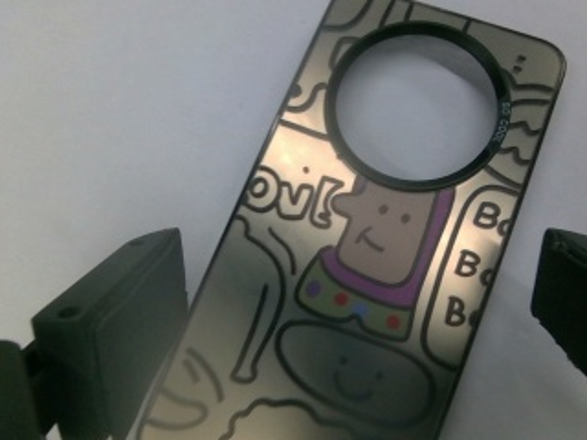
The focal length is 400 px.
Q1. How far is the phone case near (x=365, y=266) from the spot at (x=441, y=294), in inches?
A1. 1

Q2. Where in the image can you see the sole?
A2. Sole not found

